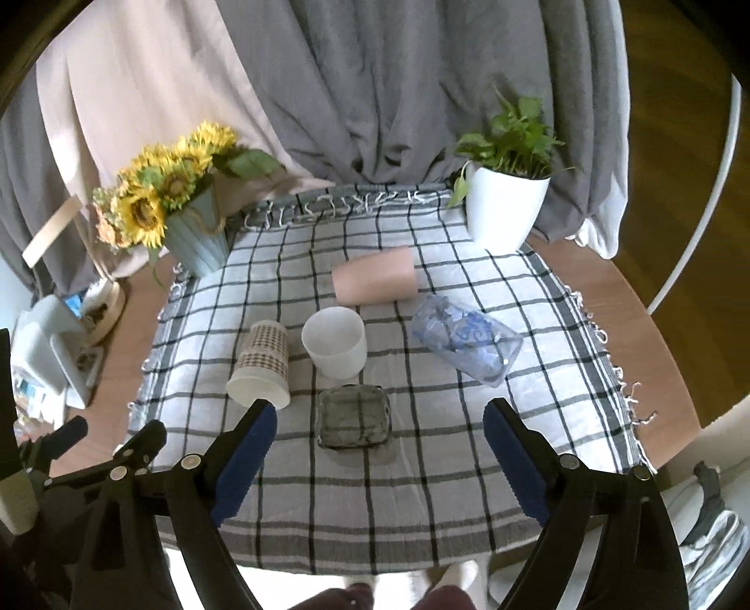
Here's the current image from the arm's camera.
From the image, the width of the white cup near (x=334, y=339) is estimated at 6.4 centimetres.
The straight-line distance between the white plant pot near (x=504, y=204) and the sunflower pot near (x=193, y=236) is 50.4 centimetres.
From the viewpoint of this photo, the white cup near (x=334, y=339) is 29.8 centimetres away.
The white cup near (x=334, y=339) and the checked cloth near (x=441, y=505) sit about 20.4 centimetres from each other.
